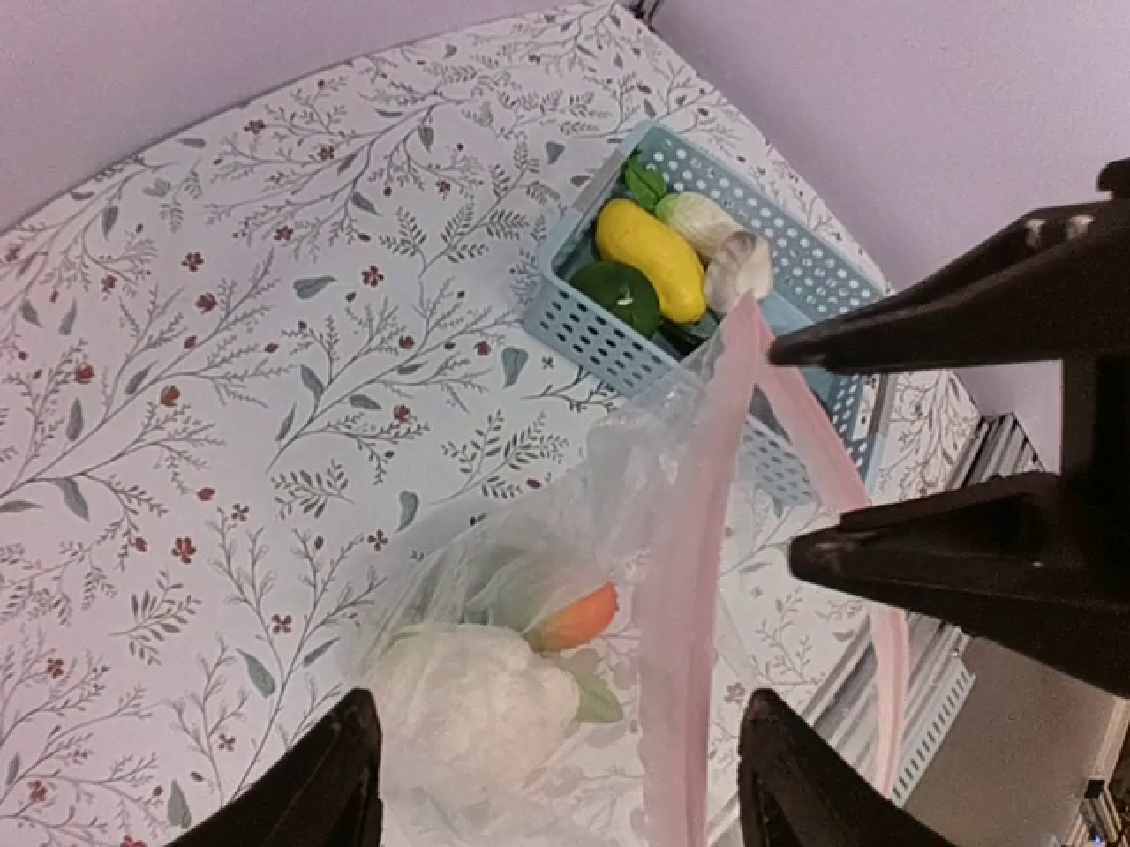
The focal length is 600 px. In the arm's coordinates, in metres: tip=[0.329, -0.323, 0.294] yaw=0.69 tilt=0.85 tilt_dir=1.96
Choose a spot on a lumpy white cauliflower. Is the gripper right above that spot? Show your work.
Lumpy white cauliflower: pixel (461, 689)
Spot straight below the gripper: (423, 661)
Error right in the image ≈ 0.019 m
Error up in the image ≈ -0.013 m
Image right, in the arm's axes = (cos(yaw), sin(yaw)) = (cos(0.69), sin(0.69)) = (0.771, 0.637)
Image up, in the arm's axes = (-sin(yaw), cos(yaw)) = (-0.637, 0.771)
Move = error right · image right + error up · image up = 0.019 · (0.771, 0.637) + (-0.013) · (-0.637, 0.771) = (0.023, 0.002) m
Goal = tip + move = (0.329, -0.323) + (0.023, 0.002) = (0.352, -0.321) m
Length of the move = √(0.023² + 0.002²) = 0.023 m
Lined up (within 0.02 m)? 0.023 ≥ 0.02, so no
